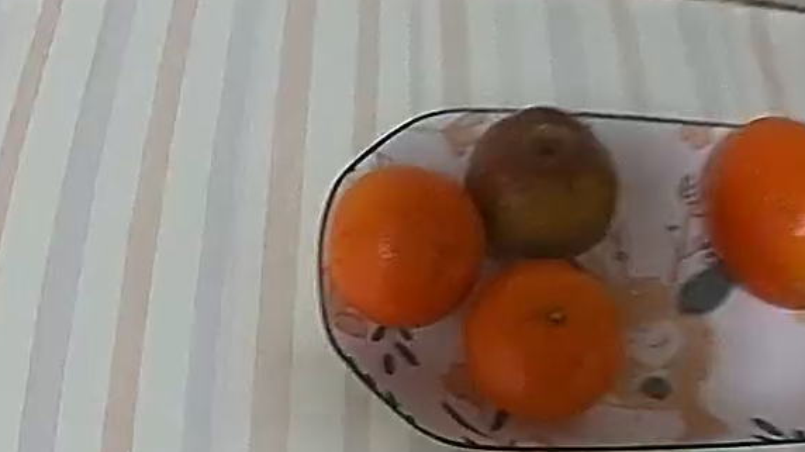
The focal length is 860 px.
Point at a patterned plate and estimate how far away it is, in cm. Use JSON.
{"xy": [722, 365], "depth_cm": 36.4}
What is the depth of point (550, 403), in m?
0.32
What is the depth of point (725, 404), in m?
0.35
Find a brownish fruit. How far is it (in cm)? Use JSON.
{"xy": [542, 175], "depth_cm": 33.0}
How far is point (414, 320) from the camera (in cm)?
33.4
